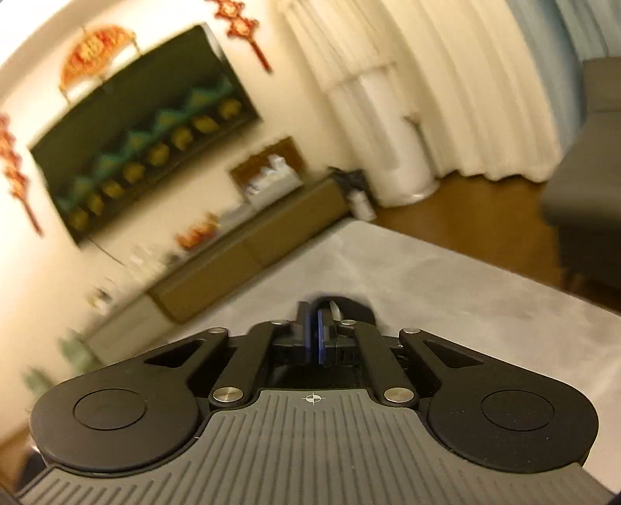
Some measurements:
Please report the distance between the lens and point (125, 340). about 1.35 meters
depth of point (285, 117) about 1.61 meters
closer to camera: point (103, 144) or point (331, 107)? point (103, 144)
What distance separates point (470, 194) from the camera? about 1.24 meters
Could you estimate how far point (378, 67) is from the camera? about 1.25 meters
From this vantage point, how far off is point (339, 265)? about 0.44 meters
